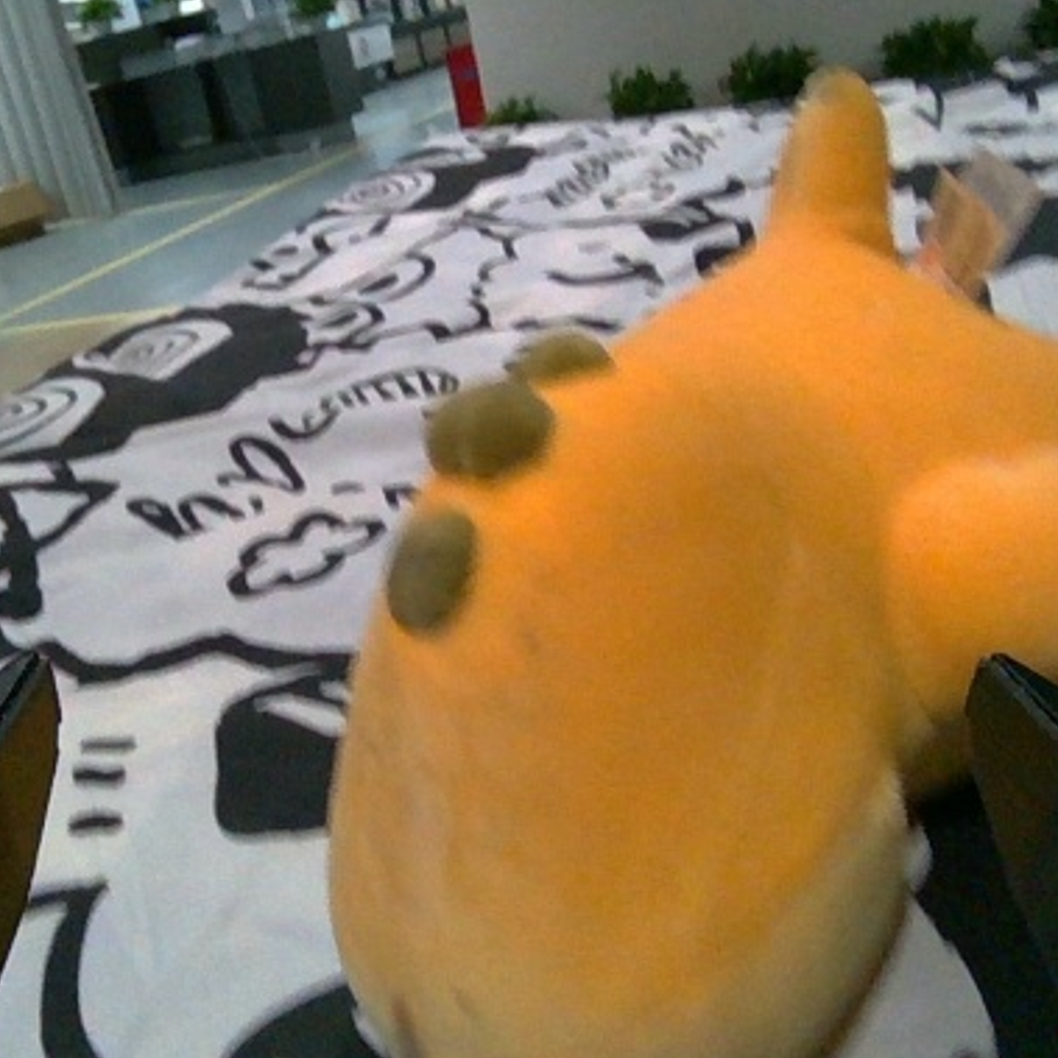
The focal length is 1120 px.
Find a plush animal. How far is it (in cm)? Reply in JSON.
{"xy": [693, 688], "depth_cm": 17.0}
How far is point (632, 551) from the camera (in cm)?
17.3
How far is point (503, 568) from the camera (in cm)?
16.8
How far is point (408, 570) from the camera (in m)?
0.17
